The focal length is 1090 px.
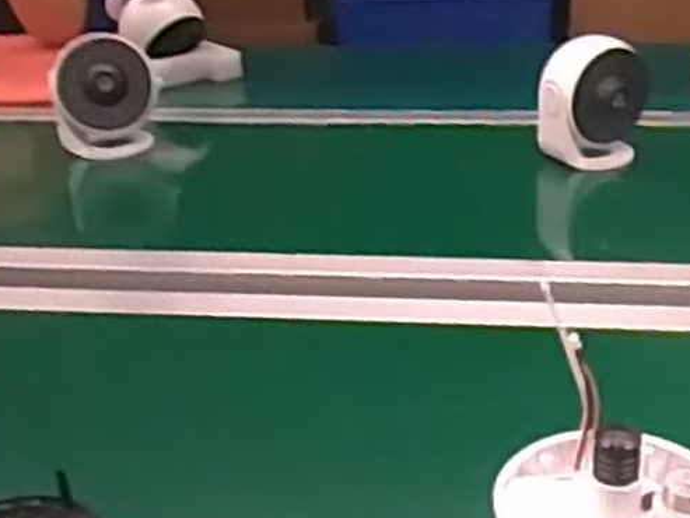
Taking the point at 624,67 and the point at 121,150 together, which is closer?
the point at 624,67

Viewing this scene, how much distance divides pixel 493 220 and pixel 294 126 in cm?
38.4

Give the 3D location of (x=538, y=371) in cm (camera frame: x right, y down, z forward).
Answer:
(14.7, 8.6, 81.6)

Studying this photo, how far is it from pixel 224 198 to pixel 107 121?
0.660 ft

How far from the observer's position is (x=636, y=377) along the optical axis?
3.111 ft

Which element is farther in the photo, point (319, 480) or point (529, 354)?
point (529, 354)

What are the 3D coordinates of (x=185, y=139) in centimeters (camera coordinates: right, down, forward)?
(-27.1, -20.4, 188.8)

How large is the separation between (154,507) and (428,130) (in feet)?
3.659

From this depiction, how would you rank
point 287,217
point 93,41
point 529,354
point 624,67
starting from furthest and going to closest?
point 287,217, point 93,41, point 624,67, point 529,354

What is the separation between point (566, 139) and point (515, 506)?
72.3cm

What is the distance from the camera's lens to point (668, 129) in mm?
1270

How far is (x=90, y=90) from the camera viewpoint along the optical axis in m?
1.326

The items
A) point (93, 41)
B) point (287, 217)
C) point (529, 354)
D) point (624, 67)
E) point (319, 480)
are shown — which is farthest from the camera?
point (287, 217)

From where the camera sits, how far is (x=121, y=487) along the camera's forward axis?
26.46 inches

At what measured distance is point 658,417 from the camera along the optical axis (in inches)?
37.79

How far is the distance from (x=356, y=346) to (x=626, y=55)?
0.498 m

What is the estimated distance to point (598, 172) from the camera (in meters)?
1.254

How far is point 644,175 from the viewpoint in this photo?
4.206ft

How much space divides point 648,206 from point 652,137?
0.268 ft

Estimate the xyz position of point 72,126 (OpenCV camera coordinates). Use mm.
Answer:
(-343, -167, 1409)

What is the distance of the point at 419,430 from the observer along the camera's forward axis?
762 millimetres

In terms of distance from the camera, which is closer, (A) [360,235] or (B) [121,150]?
(B) [121,150]

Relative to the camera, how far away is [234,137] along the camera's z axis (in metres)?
1.505
